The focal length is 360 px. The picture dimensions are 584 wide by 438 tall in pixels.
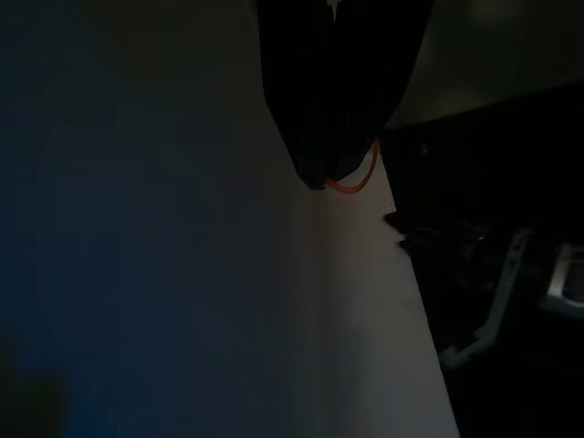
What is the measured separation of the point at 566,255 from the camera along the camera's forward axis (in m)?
0.259

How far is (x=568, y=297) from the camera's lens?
9.93 inches

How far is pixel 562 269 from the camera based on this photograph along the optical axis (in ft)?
0.839

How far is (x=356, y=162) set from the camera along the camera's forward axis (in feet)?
0.290

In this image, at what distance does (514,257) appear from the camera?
0.280m
